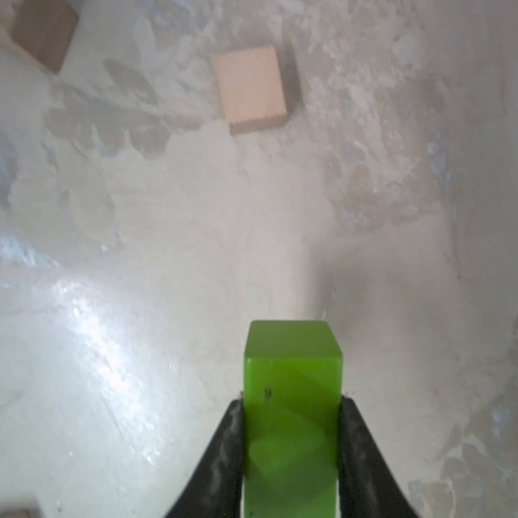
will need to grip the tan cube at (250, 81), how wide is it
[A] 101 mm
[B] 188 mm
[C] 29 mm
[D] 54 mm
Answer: C
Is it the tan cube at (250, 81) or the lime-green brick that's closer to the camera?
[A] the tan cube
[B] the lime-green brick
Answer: B
